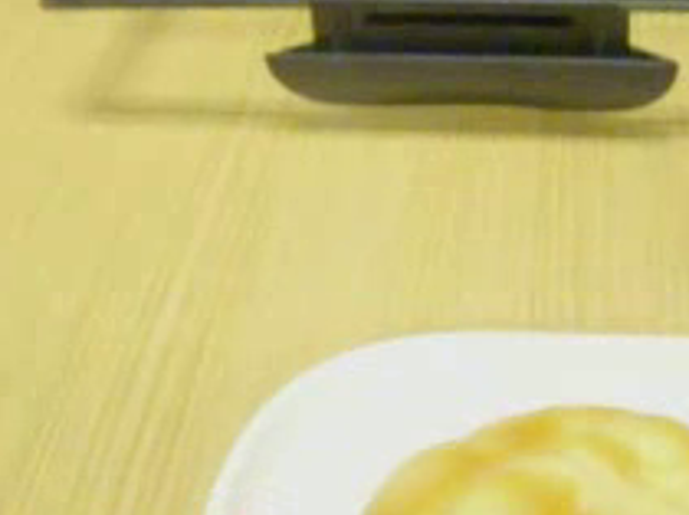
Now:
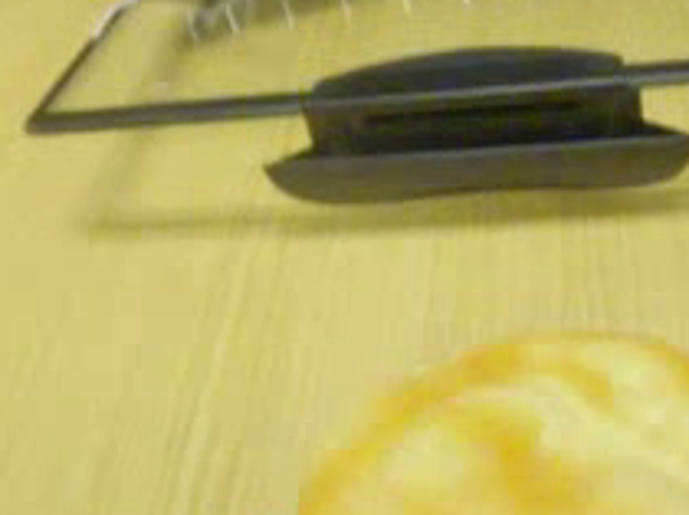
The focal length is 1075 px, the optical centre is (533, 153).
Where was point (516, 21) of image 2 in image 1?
out of view
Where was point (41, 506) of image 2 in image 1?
[5, 368]
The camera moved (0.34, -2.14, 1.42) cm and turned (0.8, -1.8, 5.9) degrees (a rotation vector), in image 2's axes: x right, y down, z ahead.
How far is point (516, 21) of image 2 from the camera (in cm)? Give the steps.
Same point in image 1: out of view, so can't triangulate
Depth ≈ 36.4 cm
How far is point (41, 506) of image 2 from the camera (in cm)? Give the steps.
Same point in image 1: (5, 368)
Lens distortion: too large to triangulate
Depth ≈ 23.3 cm
